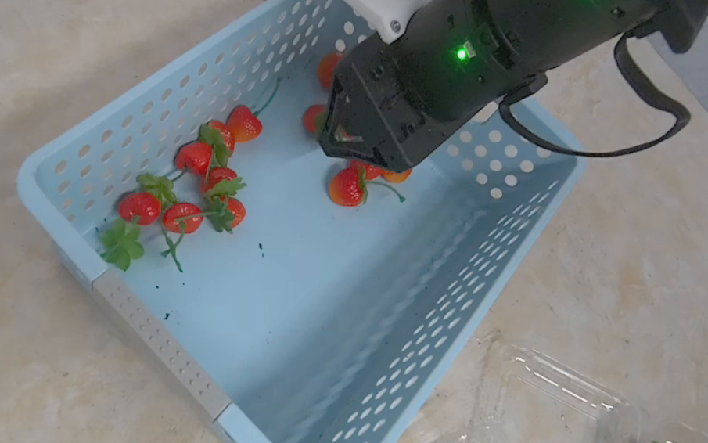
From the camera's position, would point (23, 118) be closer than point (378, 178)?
Yes

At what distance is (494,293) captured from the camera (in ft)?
1.00

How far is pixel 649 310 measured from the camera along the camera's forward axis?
1.588ft

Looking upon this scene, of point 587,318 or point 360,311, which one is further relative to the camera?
point 587,318

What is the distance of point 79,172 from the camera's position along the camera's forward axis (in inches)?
9.86

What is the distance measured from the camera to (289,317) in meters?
0.33

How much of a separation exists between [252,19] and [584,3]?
16.9 centimetres

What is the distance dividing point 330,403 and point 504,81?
18.6cm

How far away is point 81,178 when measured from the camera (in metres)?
0.26

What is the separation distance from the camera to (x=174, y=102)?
0.29 meters

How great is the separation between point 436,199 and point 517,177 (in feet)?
0.18

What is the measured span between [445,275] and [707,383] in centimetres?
23.9

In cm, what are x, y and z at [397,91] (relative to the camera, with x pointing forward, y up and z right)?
(28.7, 6.1, 1.8)

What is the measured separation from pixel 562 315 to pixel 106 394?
0.33 metres

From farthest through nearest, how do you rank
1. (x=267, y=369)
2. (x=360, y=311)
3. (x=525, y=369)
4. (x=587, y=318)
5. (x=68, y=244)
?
(x=587, y=318)
(x=525, y=369)
(x=360, y=311)
(x=267, y=369)
(x=68, y=244)

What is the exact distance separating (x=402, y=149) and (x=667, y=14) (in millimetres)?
108

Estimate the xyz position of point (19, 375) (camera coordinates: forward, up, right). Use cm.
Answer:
(24.6, -7.8, -17.9)

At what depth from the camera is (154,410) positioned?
0.890ft

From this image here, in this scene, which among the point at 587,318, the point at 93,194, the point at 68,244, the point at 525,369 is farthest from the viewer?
the point at 587,318

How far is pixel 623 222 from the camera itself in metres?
0.52

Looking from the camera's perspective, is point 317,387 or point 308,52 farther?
point 308,52

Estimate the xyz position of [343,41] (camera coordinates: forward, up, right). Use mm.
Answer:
(417, 125, -13)

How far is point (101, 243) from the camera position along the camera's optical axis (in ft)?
0.95
